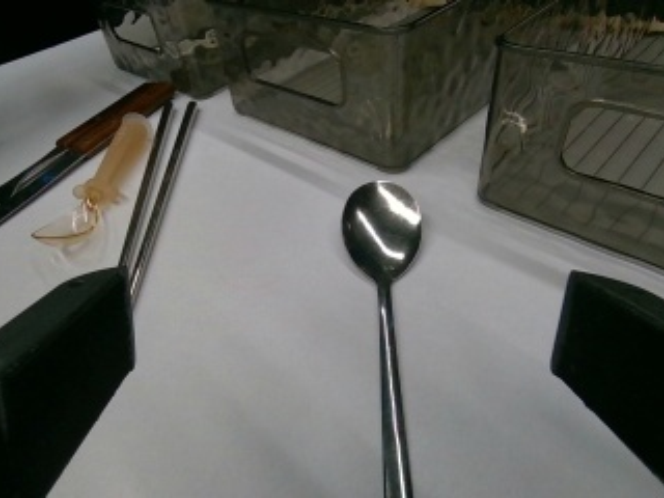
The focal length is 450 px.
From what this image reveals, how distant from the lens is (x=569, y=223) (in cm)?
20.2

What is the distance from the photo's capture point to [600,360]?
8.5 cm

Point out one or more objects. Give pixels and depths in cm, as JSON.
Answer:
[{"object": "spoon", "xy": [386, 272], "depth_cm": 19.5}]

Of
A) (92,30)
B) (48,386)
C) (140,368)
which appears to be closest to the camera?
(48,386)

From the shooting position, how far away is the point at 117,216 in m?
0.247

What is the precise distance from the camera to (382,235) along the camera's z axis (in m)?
0.204

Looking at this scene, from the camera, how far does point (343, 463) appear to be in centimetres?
14.3

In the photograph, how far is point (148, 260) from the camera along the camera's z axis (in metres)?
0.219

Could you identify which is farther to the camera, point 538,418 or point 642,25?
point 642,25

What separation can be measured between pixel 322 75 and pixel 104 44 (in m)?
0.367

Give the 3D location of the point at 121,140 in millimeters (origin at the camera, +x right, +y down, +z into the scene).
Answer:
(-137, -71, 281)

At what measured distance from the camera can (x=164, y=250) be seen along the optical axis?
0.732 feet

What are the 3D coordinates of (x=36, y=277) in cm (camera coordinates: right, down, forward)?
(-15.1, 1.4, 21.7)

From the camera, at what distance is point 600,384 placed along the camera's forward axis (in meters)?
0.086

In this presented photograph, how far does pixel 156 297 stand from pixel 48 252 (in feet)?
0.268

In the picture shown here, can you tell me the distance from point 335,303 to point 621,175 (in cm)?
15.7

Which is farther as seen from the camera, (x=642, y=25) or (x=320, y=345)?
(x=642, y=25)

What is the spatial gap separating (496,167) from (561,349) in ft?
0.441
